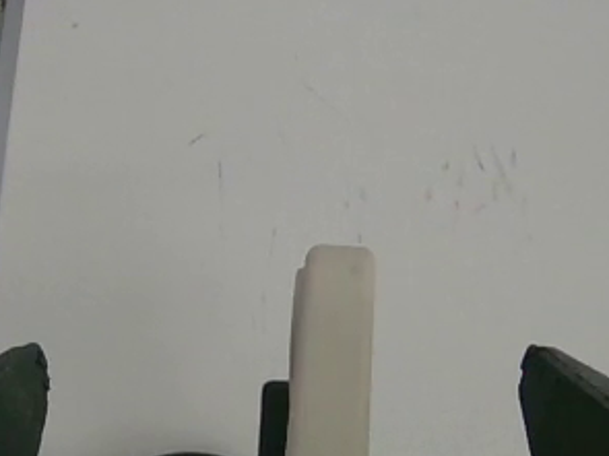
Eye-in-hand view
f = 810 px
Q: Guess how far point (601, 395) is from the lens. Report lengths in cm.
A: 11.5
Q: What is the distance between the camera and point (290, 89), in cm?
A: 47.4
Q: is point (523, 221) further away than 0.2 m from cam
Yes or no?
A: Yes
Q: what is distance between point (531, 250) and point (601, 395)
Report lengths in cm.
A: 32.9
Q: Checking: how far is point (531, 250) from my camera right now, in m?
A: 0.435
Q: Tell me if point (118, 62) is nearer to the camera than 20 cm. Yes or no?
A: No
